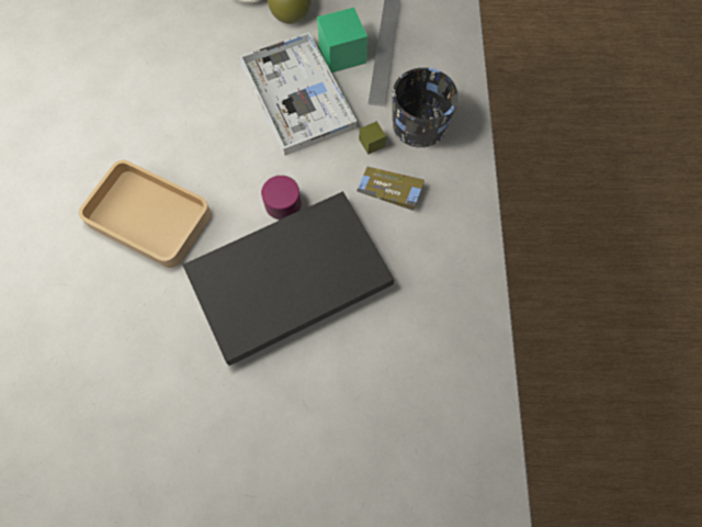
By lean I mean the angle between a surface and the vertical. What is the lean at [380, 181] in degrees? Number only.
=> 79
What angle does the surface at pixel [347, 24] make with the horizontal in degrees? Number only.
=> 0
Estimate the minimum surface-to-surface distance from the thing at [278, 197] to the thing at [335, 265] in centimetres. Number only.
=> 0.5
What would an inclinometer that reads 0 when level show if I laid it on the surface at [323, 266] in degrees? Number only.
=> 0
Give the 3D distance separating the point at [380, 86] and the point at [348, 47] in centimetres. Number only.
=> 7.2
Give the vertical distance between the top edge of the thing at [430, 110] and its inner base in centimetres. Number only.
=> 6.7
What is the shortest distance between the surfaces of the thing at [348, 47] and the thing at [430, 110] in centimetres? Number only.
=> 9.0
